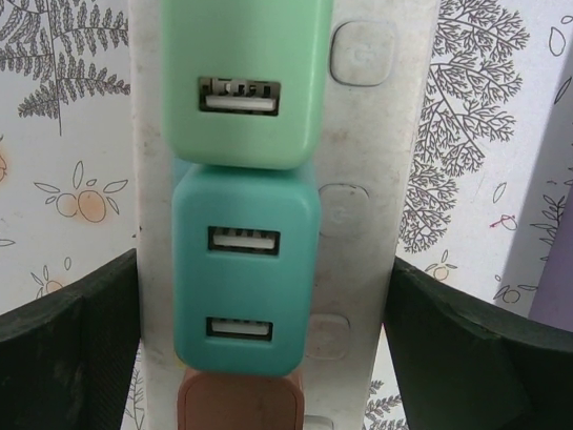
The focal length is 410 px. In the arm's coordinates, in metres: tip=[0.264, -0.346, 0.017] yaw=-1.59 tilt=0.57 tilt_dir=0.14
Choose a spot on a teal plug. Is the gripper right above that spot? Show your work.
Teal plug: pixel (246, 223)
Spot straight below the gripper: (261, 259)
Offset right in the image ~ 0.004 m
Offset up in the image ~ 0.036 m
Image right, in the arm's axes = (cos(yaw), sin(yaw)) = (cos(-1.59), sin(-1.59)) = (-0.019, -1.000)
Image up, in the arm's axes = (-sin(yaw), cos(yaw)) = (1.000, -0.019)
Move = offset right * image right + offset up * image up = 0.004 * (-0.019, -1.000) + 0.036 * (1.000, -0.019) = (0.036, -0.005) m
New position = tip + move = (0.264, -0.346) + (0.036, -0.005) = (0.300, -0.351) m
Distance to move = sqrt(0.036**2 + (-0.005)**2) = 0.036 m
Lined up (within 0.02 m)? 0.036 >= 0.02, so no
